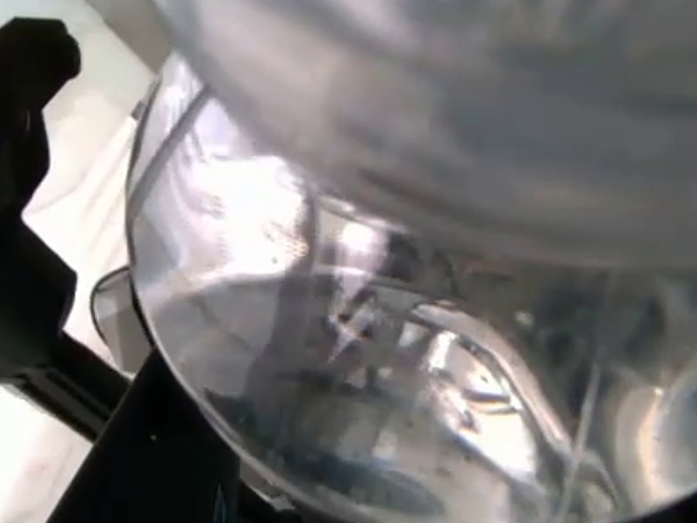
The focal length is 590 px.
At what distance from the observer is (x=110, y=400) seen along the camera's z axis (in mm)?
372

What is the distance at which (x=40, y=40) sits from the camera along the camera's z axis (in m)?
0.28

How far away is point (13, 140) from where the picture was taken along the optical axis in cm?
25.4

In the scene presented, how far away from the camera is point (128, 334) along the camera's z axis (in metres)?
0.72

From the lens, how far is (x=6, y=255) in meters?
0.29

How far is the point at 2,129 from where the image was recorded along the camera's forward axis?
0.793ft

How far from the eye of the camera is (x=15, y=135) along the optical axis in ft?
0.83
